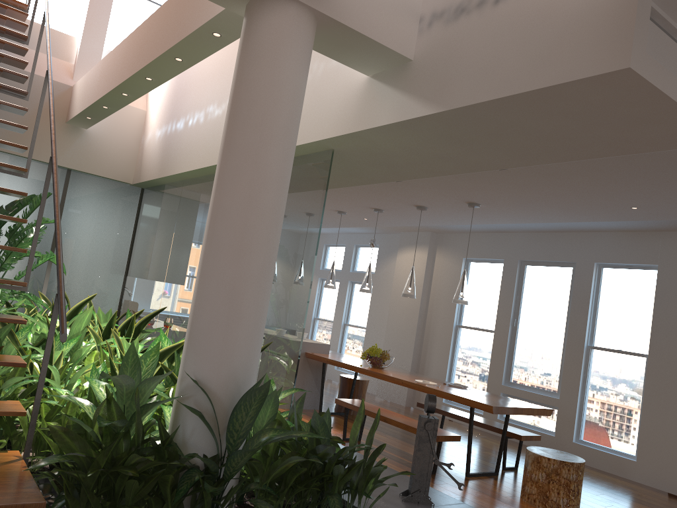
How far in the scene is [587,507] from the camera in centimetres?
490

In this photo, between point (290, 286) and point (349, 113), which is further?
point (290, 286)

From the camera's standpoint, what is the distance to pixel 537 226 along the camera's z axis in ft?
24.1

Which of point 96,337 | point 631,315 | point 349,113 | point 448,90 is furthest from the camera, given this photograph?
point 631,315

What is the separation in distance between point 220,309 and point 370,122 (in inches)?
52.5

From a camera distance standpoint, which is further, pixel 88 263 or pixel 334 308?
pixel 334 308

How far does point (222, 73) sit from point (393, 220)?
3.32 metres

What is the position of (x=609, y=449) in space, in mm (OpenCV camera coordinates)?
(3027, 2184, 6555)

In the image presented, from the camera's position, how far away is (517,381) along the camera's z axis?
7.67 meters

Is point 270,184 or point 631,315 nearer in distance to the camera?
point 270,184

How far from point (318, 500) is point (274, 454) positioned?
0.31m

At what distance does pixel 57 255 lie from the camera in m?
2.49

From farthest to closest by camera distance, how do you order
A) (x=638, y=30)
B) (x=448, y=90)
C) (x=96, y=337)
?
(x=96, y=337) > (x=448, y=90) > (x=638, y=30)

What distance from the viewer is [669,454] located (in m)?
6.00

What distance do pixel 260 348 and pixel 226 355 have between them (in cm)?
18

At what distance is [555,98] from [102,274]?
17.2 feet

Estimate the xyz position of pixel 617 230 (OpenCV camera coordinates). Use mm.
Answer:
(3231, -272, 6797)

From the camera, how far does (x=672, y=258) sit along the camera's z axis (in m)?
6.33

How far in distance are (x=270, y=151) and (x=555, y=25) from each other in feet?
4.02

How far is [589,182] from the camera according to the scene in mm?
4361

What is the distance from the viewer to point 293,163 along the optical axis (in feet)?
13.0

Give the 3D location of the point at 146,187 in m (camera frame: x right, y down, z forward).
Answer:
(-2.09, -0.72, 6.39)

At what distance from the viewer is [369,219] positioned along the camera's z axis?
7.74 meters
